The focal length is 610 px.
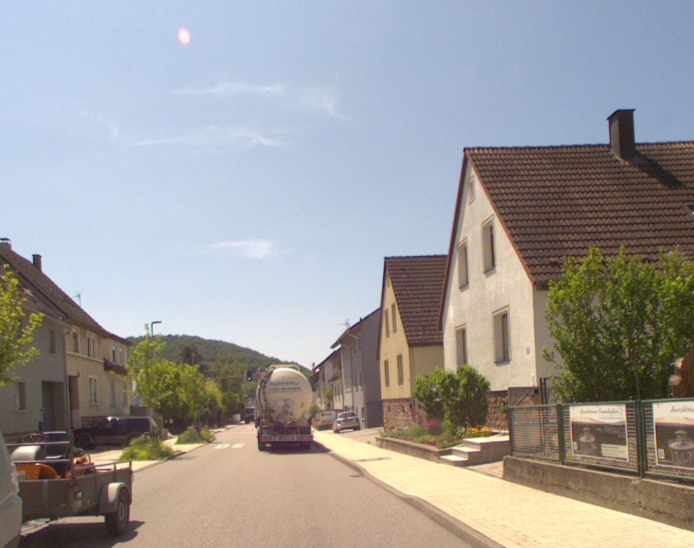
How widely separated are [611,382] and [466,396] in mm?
6225

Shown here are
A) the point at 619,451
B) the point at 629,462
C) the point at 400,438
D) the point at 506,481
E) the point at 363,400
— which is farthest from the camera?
the point at 363,400

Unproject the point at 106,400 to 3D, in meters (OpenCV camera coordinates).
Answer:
(-16.34, 8.35, 40.04)

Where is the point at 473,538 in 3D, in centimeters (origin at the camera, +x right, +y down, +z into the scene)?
(143, 290, 653)

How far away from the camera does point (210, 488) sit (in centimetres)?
1252

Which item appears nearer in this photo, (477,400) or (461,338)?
(477,400)

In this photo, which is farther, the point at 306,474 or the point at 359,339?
the point at 359,339

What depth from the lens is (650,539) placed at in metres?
5.85

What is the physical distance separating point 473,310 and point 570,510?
13.1 metres

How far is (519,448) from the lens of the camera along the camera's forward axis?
35.2 feet

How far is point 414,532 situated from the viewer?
7308 mm

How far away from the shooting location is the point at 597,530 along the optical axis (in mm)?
6330

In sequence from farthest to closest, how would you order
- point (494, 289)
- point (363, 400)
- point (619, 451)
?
point (363, 400), point (494, 289), point (619, 451)

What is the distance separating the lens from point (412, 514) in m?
8.74

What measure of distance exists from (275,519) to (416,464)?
778 centimetres

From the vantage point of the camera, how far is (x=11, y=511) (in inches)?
184

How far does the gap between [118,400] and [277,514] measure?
125ft

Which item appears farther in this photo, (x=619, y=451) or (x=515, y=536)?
(x=619, y=451)

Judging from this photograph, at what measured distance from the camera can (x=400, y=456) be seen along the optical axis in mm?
18397

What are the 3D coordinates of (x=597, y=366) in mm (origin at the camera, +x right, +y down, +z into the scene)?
(4388, 1634, 10992)

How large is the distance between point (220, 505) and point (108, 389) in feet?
113

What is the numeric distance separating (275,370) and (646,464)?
68.2ft

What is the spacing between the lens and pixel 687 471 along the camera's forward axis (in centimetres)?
672
